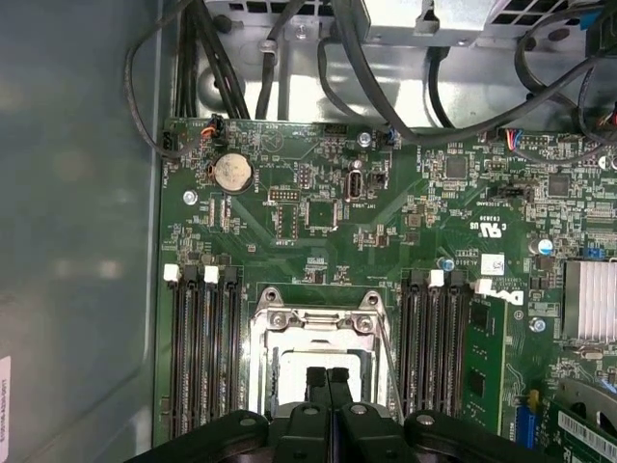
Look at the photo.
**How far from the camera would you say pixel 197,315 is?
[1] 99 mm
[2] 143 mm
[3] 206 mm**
[3]

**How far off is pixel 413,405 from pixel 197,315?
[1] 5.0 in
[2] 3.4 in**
[1]

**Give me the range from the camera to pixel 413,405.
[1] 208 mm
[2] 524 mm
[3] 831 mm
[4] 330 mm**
[1]

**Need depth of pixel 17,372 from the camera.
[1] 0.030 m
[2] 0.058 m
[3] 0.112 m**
[3]

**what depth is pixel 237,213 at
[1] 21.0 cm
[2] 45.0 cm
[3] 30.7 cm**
[1]

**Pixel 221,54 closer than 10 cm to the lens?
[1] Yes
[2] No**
[2]

